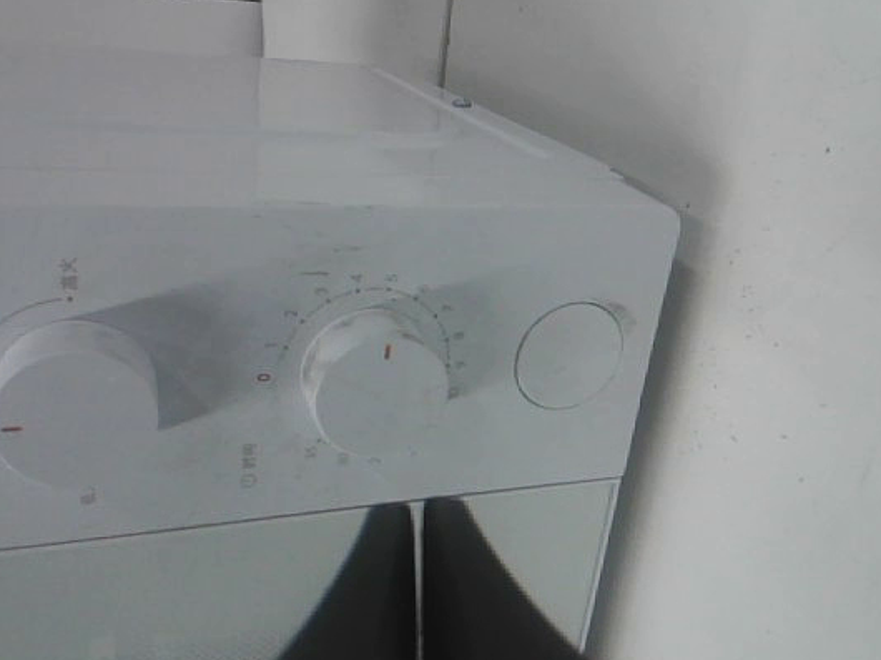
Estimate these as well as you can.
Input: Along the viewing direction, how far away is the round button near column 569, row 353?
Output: 242 mm
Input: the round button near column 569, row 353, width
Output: 34 mm
